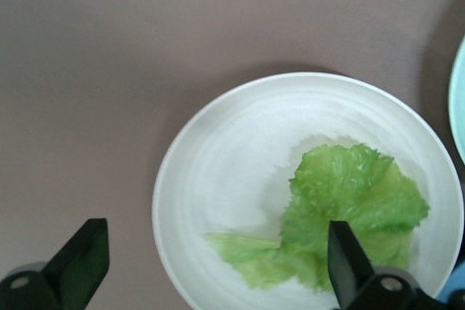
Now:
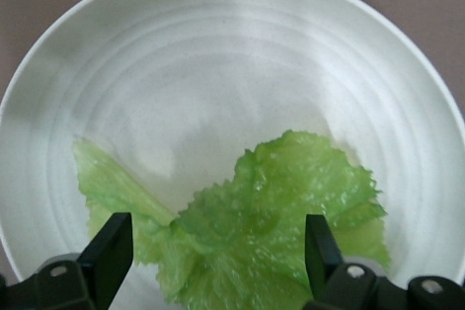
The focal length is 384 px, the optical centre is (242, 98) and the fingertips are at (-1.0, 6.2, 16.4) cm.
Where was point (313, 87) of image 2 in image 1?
[301, 121]
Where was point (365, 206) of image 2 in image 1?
[378, 162]
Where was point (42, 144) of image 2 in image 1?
[188, 251]
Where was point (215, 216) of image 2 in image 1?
[298, 223]
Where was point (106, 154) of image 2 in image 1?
[224, 233]
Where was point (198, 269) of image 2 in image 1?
[319, 261]
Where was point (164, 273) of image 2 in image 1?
[302, 277]
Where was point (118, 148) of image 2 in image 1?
[228, 225]
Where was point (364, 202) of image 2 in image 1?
[375, 160]
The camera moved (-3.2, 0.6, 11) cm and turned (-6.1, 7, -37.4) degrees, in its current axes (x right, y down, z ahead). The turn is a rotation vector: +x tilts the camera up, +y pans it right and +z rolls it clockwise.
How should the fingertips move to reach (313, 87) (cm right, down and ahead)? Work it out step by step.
Match in image 1: (301, 121)
Lens distortion: small
Corrected for the turn = (301, 121) rotated by (6.1, -7, 37.4) degrees = (244, 99)
Parallax in x = 244 − 313 = -69 px
Pixels from centre = 244 − 242 = 2 px
Depth = (focal length × move right − pixels from centre × move ahead) ÷ parallax = (384 × (-3.2) − 2 × 11) ÷ (-69) = (-1228.8 − 22) ÷ (-69) = -1250.8 ÷ (-69) = 18.1 cm
Right of the camera = (x − centre x) × depth ÷ focal length = (313 − 242) × 18.1 ÷ 384 = 3.3 cm
Down from the camera = (y − centre y) × depth ÷ focal length = (87 − 98) × 18.1 ÷ 384 = -0.5 cm
Offset = (right, down, depth) − fingertips = (3.3, -0.5, 18.1) − (-1.0, 6.2, 16.4) = (4.3, -6.7, 1.7) cm
Between the fingers? no
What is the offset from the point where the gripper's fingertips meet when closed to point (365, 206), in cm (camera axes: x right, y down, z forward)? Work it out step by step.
Match in image 1: (378, 162)
Lens distortion: small
Corrected for the turn = (378, 162) rotated by (6.1, -7, 37.4) degrees = (278, 174)
Parallax in x = 278 − 365 = -87 px
Pixels from centre = 278 − 242 = 36 px
Depth = (focal length × move right − pixels from centre × move ahead) ÷ parallax = (384 × (-3.2) − 36 × 11) ÷ (-87) = (-1228.8 − 396) ÷ (-87) = -1624.8 ÷ (-87) = 18.7 cm
Right of the camera = (x − centre x) × depth ÷ focal length = (365 − 242) × 18.7 ÷ 384 = 6.0 cm
Down from the camera = (y − centre y) × depth ÷ focal length = (206 − 98) × 18.7 ÷ 384 = 5.3 cm
Offset = (right, down, depth) − fingertips = (6.0, 5.3, 18.7) − (-1.0, 6.2, 16.4) = (7.0, -0.9, 2.3) cm
Between the fingers? no
